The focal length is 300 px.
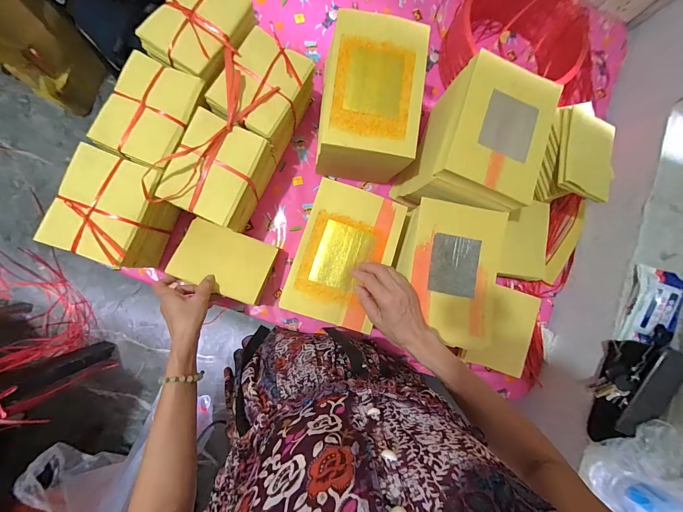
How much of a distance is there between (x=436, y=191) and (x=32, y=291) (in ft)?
5.082

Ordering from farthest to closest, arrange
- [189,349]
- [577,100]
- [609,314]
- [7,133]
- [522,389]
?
[7,133] → [577,100] → [522,389] → [609,314] → [189,349]

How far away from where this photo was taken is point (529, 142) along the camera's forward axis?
19.77 inches

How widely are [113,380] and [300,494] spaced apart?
135.9cm

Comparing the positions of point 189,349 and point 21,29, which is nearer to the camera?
point 189,349

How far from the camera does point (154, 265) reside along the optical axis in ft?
1.859

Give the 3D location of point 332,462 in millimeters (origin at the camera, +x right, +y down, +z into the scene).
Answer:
(-6, 155, 223)

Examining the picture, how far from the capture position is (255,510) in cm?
20.6

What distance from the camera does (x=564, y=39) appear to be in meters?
0.658

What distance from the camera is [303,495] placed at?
0.203 metres

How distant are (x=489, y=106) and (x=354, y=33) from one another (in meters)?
0.259

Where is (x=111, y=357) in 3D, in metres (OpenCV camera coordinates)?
(-0.940, 0.414, 1.214)

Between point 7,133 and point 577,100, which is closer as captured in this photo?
point 577,100

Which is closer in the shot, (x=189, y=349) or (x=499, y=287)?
(x=189, y=349)

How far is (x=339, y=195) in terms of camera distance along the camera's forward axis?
0.512 meters

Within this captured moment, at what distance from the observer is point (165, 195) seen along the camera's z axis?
47.5cm

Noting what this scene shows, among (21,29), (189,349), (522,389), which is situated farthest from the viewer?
(21,29)

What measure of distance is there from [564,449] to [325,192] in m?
0.662

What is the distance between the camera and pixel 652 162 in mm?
633

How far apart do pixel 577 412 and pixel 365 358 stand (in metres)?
0.455

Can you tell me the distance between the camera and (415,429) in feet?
0.897

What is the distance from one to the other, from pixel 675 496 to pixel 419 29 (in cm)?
83.4

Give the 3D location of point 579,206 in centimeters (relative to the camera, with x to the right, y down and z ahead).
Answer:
(57.1, -11.8, 71.2)
